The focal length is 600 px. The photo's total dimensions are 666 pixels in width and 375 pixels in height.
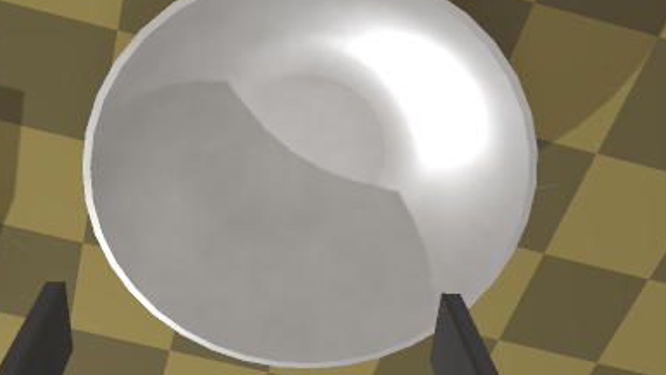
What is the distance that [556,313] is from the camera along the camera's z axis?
1.077 ft

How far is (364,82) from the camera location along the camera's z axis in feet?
0.849

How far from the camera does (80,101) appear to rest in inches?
10.07

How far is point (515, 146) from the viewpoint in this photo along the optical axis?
0.242 meters

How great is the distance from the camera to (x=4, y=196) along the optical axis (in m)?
0.274

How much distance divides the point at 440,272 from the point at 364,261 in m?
0.035

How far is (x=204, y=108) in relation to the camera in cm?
25.7

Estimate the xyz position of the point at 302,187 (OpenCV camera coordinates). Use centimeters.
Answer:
(-1.5, 0.0, 28.0)

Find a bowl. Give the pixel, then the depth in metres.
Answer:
(309,163), 0.274 metres

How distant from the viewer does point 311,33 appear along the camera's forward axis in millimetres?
242

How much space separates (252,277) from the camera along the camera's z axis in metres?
0.287

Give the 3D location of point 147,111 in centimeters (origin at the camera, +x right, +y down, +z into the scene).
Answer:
(-7.7, -3.1, 23.9)
